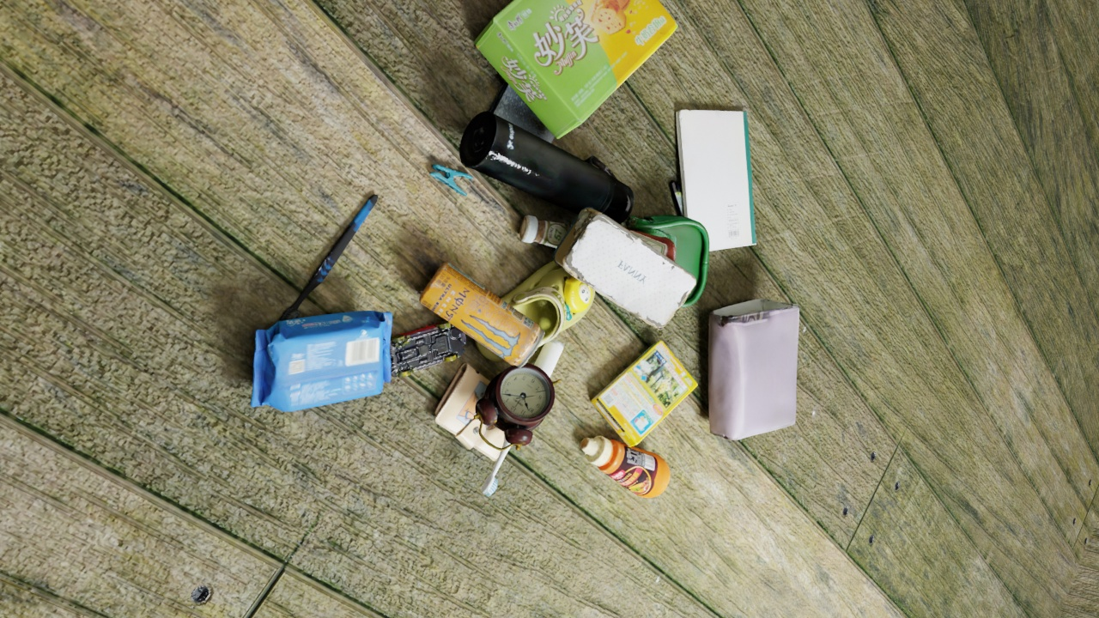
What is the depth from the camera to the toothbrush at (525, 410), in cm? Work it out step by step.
Edge pixels: (558, 342), (486, 496)
Physical size across the view ≈ 21.7 cm
Size in the image = sqrt((558 - 486)^2 + (496 - 342)^2) = 170 px
Focal length ≈ 790 px
Distance = focal length * physical size / size in the image = 790 * 21.7 / 170 = 100.8 cm
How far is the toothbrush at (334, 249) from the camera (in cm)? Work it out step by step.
Edge pixels: (377, 195), (286, 319)
Physical size across the view ≈ 16.9 cm
Size in the image = sqrt((377 - 286)^2 + (319 - 195)^2) = 154 px
Distance = focal length * physical size / size in the image = 790 * 16.9 / 154 = 86.7 cm
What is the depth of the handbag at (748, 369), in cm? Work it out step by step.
Edge pixels: (754, 299), (754, 435)
Physical size across the view ≈ 21.3 cm
Size in the image = 435 - 299 = 136 px
Distance = focal length * physical size / size in the image = 790 * 21.3 / 136 = 123.7 cm
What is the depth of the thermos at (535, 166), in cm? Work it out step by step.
Edge pixels: (463, 130), (631, 212)
Physical size across the view ≈ 23.1 cm
Size in the image = sqrt((631 - 463)^2 + (212 - 130)^2) = 187 px
Distance = focal length * physical size / size in the image = 790 * 23.1 / 187 = 97.6 cm
